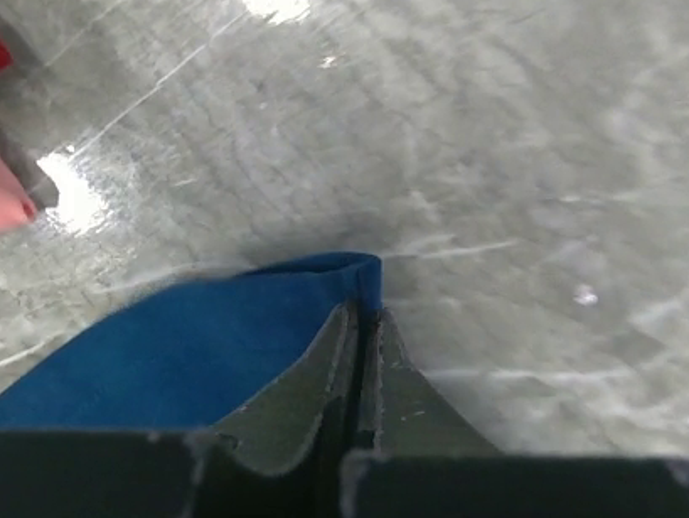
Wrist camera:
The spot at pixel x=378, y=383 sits 98 mm from the camera.
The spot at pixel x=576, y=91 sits 203 mm from the camera.
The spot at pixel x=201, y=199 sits 200 mm from the camera.
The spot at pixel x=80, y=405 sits 209 mm from the camera.
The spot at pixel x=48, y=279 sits 202 mm from the camera.
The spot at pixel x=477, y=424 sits 233 mm from the camera.
